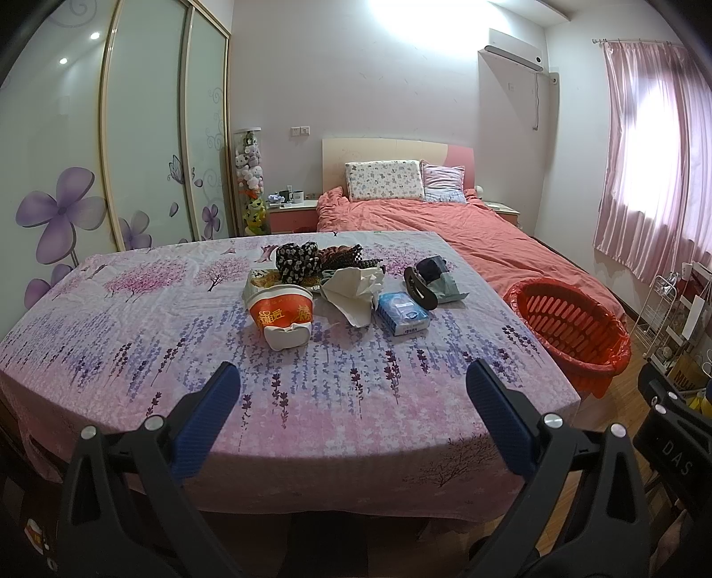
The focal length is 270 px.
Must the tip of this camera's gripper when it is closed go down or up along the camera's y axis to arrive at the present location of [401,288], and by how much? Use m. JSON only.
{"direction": "up", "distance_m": 0.040}

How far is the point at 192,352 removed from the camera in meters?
0.304

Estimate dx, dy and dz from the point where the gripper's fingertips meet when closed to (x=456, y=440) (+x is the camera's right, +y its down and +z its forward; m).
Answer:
(0.094, 0.103, 0.084)

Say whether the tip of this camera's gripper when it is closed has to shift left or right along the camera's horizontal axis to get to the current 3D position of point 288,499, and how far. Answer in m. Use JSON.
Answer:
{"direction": "left", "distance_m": 0.068}

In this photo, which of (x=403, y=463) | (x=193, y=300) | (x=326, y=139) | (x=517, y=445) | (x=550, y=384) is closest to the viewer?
(x=517, y=445)

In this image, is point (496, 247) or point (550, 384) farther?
point (496, 247)

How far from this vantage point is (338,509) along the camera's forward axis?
0.730 feet

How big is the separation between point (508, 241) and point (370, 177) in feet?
4.114

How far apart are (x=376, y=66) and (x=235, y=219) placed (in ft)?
6.513

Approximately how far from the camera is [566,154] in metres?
2.102

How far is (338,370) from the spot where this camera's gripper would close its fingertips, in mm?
178

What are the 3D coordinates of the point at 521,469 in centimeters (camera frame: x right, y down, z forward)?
(5.2, 5.6, 6.0)

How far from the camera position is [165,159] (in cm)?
119.0

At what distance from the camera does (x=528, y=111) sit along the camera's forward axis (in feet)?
7.022

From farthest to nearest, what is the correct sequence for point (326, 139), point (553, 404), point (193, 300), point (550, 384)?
point (326, 139) > point (193, 300) > point (550, 384) > point (553, 404)

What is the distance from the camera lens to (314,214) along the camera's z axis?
7.109 ft

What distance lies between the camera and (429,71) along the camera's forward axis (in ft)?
6.349

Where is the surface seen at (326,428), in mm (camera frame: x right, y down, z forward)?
(-27, 127, 230)

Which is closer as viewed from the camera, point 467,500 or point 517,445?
point 517,445

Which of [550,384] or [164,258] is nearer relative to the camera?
[550,384]

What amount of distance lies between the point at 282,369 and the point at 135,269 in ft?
1.785

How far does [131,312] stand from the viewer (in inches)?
14.52

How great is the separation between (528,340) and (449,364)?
5.41 inches

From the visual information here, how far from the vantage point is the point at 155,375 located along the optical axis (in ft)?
0.855

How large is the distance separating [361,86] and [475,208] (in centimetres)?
151.1

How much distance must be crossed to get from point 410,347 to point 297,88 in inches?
100.12

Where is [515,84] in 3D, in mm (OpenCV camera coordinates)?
(1764, -2290, 1981)
